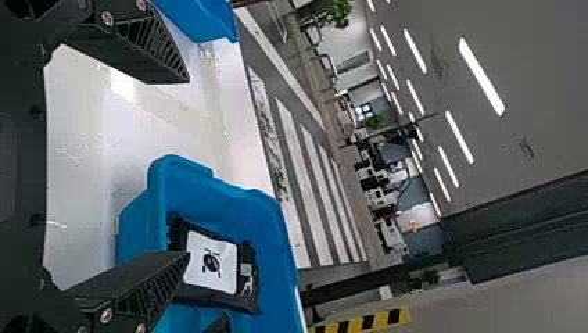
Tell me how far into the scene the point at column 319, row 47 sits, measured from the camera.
Somewhere near 7.68 metres.

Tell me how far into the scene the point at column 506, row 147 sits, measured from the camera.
Somewhere near 4.32 metres.

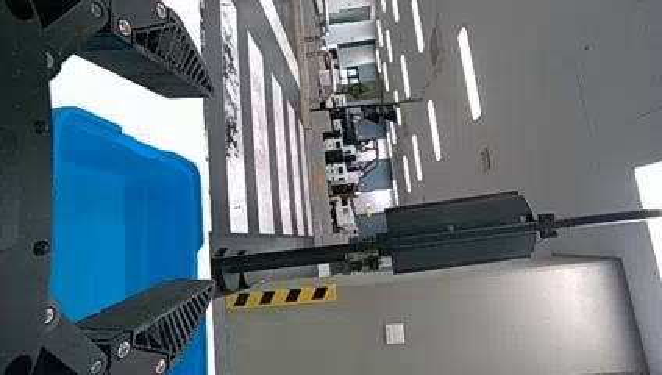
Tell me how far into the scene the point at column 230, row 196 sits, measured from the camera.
Somewhere near 2.74 metres.

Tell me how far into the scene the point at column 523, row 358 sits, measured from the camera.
Somewhere near 2.19 metres.

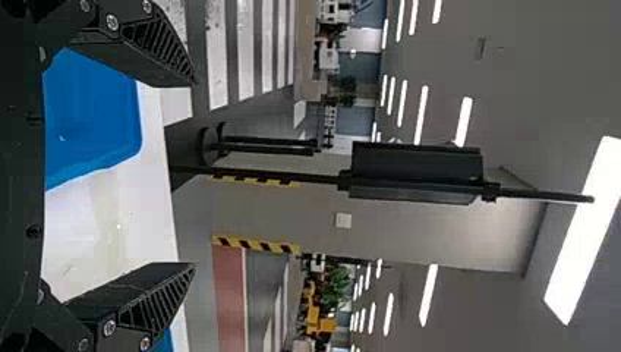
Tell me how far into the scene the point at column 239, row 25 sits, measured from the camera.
Somewhere near 3.09 metres.

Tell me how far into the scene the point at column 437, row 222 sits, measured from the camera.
Somewhere near 2.55 metres.

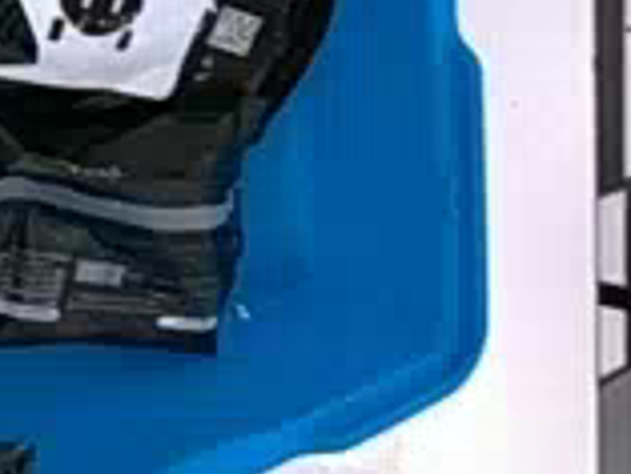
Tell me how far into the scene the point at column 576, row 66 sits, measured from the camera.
Somewhere near 0.45 metres.

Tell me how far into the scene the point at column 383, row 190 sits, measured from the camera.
Somewhere near 0.32 metres.

